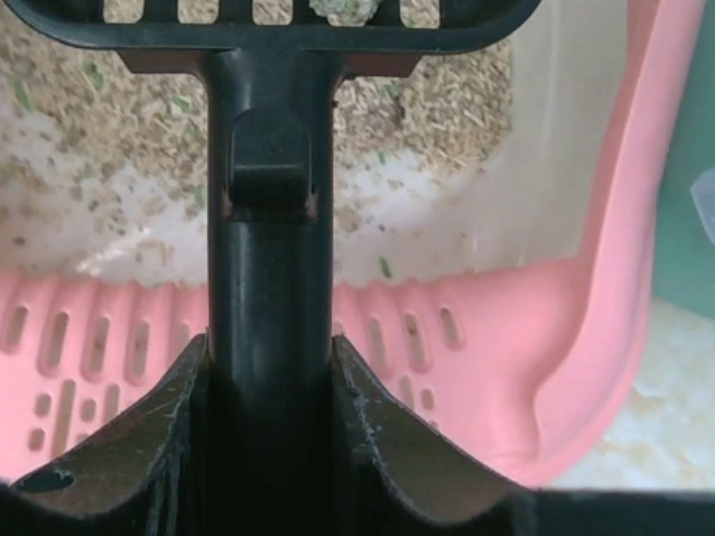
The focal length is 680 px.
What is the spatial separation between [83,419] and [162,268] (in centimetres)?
9.9

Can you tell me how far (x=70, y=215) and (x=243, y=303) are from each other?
0.18 m

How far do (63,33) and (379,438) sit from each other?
87 mm

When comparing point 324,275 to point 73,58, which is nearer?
point 324,275

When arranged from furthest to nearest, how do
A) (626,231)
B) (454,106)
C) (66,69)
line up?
(454,106) > (66,69) > (626,231)

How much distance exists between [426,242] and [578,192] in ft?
0.23

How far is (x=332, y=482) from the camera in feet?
0.39

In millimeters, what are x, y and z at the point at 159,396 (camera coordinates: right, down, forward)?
(-31, 20, 105)

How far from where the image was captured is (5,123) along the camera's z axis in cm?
26.2

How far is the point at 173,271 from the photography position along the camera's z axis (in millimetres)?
277

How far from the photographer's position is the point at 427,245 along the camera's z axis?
0.30 m

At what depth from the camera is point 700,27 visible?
0.653 feet

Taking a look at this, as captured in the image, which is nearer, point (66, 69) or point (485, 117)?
point (66, 69)

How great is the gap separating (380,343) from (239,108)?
0.11 meters

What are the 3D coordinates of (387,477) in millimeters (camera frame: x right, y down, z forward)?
(3, 23, 76)

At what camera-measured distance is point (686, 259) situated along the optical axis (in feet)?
0.90

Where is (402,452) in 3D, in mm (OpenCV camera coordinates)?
(6, 24, 88)

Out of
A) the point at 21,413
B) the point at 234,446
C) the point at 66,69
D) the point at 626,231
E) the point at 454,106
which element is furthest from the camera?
the point at 454,106

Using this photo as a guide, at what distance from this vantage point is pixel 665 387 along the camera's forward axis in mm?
335

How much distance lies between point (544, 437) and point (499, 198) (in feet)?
0.41

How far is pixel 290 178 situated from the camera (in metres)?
0.11

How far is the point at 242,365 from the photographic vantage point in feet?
0.38

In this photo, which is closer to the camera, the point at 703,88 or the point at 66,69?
the point at 703,88
